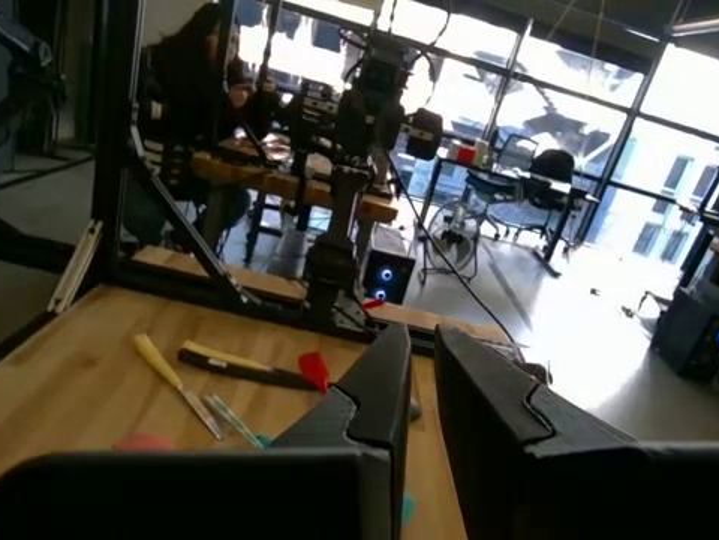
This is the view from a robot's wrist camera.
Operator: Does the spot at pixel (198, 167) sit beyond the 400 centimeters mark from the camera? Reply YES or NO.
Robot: NO
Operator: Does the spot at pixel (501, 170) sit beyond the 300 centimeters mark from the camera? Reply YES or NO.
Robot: YES
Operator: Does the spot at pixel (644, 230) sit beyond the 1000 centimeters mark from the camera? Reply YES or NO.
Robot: NO
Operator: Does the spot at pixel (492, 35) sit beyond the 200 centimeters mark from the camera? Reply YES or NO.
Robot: YES
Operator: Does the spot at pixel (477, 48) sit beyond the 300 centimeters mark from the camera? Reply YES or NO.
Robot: YES
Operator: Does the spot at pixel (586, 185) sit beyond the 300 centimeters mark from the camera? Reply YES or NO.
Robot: YES
